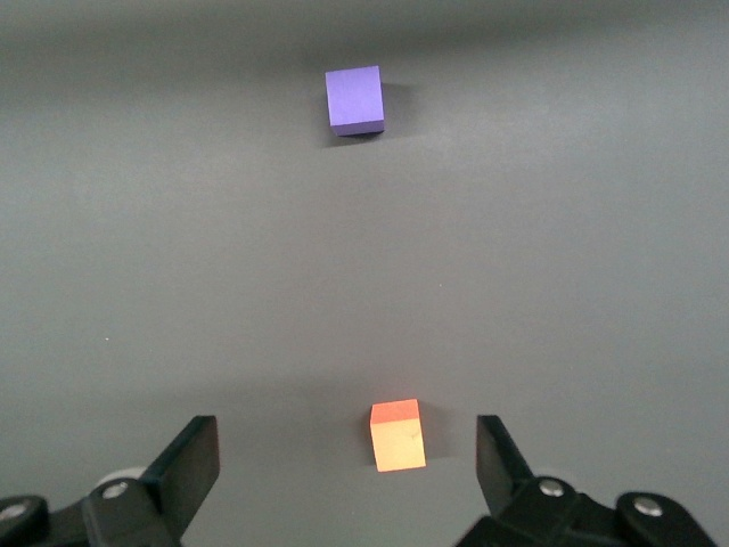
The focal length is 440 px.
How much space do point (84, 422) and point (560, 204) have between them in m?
0.716

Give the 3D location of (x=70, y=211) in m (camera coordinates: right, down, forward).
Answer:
(-0.402, -0.086, 0.591)

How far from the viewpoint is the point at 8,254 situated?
1.979ft

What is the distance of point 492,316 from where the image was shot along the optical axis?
1.874 feet

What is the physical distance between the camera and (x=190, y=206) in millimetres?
580

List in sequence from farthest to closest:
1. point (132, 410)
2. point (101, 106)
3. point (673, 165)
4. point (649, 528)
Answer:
1. point (132, 410)
2. point (101, 106)
3. point (673, 165)
4. point (649, 528)

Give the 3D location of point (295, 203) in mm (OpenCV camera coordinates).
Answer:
(-93, -93, 571)

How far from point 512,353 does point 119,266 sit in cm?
53.9

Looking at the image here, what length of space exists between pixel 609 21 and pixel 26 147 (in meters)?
0.762

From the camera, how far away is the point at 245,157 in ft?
1.865

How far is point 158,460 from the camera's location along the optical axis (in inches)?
4.72

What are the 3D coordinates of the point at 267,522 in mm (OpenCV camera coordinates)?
(-143, 352, 623)

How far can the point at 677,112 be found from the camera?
1.738 ft

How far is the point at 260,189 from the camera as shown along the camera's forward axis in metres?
0.572

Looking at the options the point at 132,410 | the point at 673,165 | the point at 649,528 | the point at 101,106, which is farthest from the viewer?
the point at 132,410

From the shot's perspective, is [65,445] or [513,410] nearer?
[513,410]

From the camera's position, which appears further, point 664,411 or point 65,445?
point 65,445

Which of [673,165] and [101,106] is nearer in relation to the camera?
[673,165]

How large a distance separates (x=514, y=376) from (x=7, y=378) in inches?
27.90

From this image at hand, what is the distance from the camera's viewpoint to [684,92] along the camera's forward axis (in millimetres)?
527

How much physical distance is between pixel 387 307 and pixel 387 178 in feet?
0.543

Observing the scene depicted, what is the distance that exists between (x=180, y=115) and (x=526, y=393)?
1.904ft

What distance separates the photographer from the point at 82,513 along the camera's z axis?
0.103 meters
